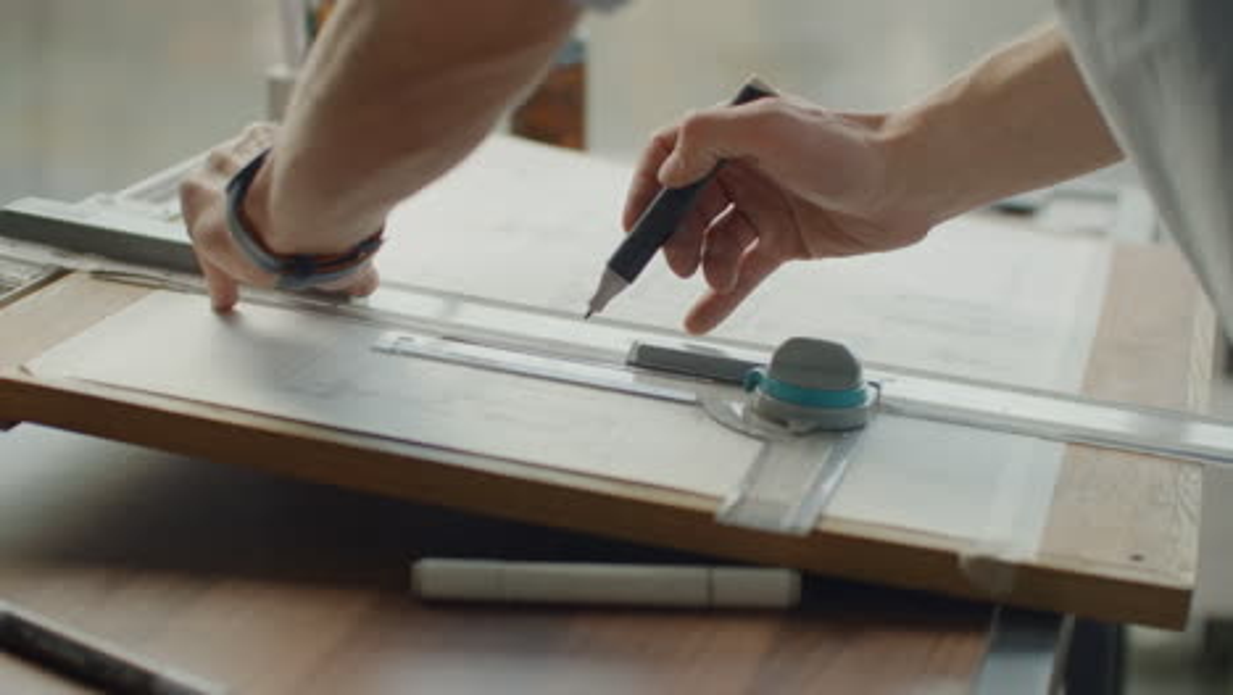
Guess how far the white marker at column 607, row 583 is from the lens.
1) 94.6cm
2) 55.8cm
1) 94.6cm
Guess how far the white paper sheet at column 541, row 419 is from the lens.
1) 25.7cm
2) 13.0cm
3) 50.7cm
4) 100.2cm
4) 100.2cm
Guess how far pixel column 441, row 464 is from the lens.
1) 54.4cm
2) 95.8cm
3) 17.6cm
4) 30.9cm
2) 95.8cm
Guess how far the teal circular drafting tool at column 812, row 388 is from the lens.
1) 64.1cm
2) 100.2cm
2) 100.2cm
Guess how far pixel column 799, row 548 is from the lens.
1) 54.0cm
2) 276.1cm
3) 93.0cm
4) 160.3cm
3) 93.0cm
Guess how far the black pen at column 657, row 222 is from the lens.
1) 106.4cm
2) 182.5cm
1) 106.4cm
